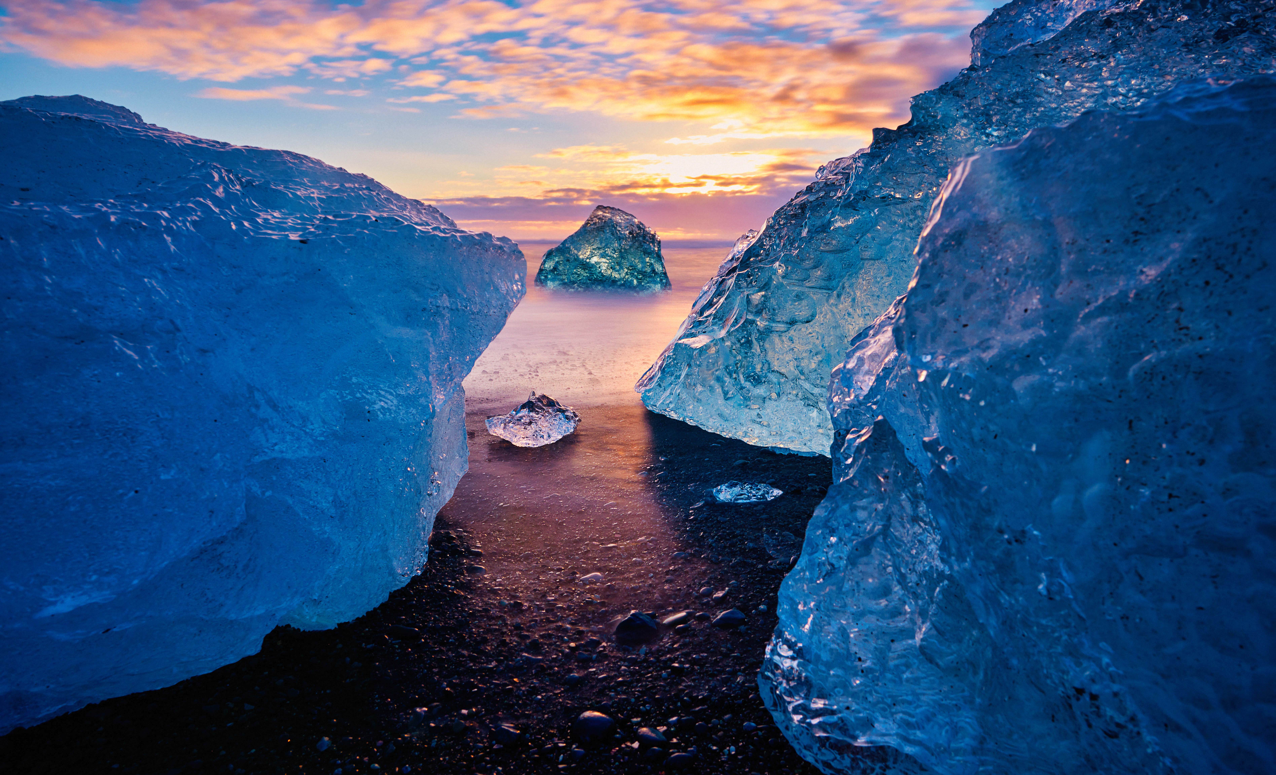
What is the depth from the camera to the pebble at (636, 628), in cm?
223.8
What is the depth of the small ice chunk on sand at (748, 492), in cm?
332.0
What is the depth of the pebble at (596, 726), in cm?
179.8
